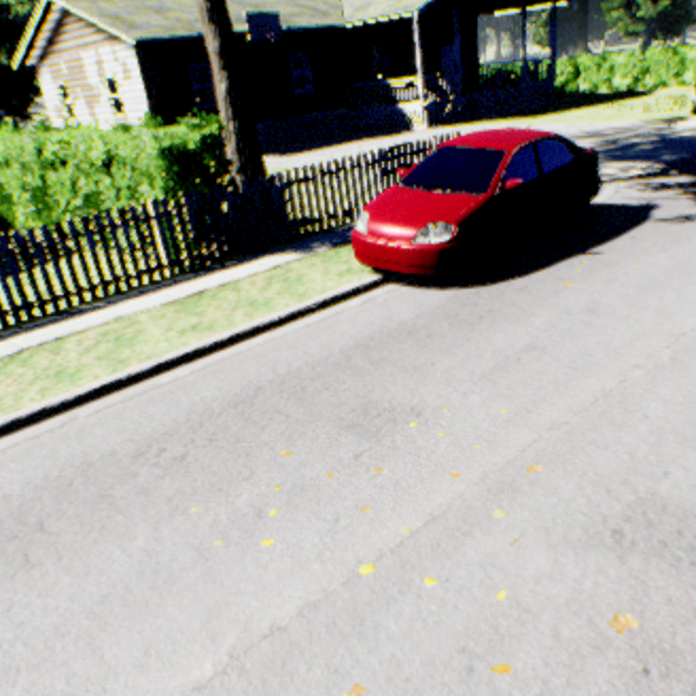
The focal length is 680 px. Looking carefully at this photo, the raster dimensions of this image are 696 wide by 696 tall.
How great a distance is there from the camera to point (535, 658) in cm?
337

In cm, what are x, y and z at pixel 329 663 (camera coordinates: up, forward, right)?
(-173, 356, -9)

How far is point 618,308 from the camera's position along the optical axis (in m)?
7.86

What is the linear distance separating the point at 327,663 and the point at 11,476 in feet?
12.7

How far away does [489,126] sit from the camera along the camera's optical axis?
1144 inches

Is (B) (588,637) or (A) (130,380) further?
(A) (130,380)

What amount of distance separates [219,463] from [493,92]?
102 ft

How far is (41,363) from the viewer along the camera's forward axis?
27.7 ft

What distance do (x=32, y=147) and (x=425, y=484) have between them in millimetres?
13800

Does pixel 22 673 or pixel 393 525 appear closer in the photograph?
pixel 22 673

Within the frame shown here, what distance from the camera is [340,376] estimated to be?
7.15 meters

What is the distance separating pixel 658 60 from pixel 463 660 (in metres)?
39.9

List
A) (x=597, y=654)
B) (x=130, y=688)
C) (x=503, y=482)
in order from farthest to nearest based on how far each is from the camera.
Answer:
1. (x=503, y=482)
2. (x=130, y=688)
3. (x=597, y=654)

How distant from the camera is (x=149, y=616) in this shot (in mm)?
4134

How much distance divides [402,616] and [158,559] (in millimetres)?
1835

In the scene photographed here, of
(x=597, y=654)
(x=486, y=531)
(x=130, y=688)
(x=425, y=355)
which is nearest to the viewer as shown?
(x=597, y=654)

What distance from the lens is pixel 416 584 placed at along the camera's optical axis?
4.03 meters

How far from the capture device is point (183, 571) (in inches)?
177

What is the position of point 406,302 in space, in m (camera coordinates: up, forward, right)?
(0.57, 9.16, 0.81)

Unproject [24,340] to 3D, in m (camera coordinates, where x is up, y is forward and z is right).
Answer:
(0.04, 9.42, -4.27)

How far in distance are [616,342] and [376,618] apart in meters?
4.43

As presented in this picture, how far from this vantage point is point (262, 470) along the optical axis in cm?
558

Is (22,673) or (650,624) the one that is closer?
(650,624)
